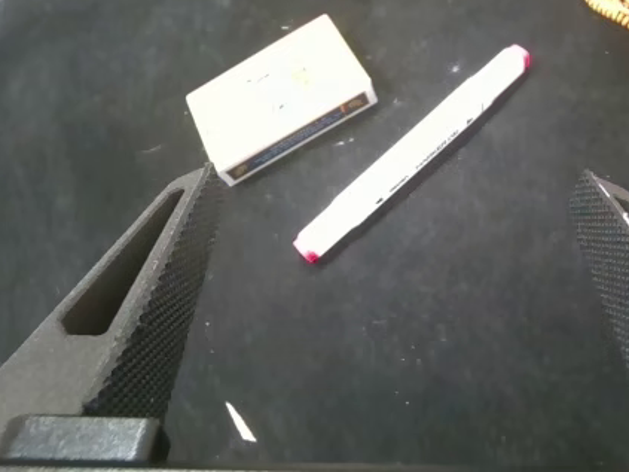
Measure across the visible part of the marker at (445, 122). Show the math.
True size ≈ 15.0 cm
Edge pixels: (300, 253), (525, 51)
Size in the image = √((525 − 300)² + (253 − 51)²) = 302 px
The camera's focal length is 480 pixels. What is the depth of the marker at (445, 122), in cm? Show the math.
Depth = focal length × true size / size in the image = 480 × 15.0 / 302 = 23.8 cm
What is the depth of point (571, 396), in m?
0.188
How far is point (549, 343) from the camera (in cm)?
19.7
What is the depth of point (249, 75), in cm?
27.5
